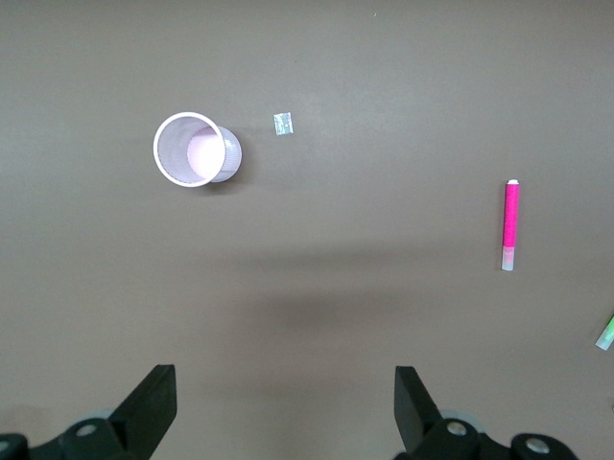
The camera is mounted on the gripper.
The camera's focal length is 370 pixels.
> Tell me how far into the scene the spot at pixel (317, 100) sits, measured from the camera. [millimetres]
around 513 mm
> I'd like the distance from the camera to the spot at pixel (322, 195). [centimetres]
around 53.9 cm
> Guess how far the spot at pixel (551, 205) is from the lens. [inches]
around 20.7 in
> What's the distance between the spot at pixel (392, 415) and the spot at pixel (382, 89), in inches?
around 19.9 in
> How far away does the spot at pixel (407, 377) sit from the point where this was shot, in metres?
around 0.137 m
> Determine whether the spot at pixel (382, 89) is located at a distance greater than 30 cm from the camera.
yep
